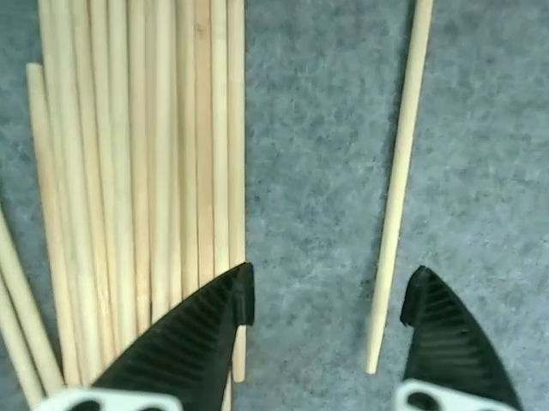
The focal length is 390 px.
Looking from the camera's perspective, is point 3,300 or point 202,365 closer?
point 202,365

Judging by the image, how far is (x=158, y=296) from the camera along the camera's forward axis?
0.146m

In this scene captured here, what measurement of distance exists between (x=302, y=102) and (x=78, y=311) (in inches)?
4.49

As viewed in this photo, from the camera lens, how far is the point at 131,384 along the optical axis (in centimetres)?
8.0

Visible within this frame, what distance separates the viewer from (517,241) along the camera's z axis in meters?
0.156

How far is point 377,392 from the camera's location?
0.161 metres

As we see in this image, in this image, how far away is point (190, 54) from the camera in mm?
137

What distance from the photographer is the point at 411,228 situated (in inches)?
6.00

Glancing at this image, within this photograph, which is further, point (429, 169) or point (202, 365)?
point (429, 169)

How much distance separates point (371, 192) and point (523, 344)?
93 mm

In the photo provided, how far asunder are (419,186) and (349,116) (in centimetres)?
3.8

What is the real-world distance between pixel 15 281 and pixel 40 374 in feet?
0.123

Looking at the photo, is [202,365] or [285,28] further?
[285,28]

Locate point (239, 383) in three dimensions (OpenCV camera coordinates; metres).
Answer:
(-0.018, 0.071, 0.156)

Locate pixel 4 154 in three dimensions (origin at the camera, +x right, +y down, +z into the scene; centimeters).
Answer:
(-10.0, -1.8, 13.9)

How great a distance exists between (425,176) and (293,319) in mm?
76

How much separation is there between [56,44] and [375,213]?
12.9cm

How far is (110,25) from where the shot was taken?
0.136 meters

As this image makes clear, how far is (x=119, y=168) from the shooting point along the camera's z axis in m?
0.139

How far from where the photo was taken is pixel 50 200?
0.458ft

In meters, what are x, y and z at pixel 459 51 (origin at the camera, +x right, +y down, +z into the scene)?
(0.066, -0.058, 0.145)
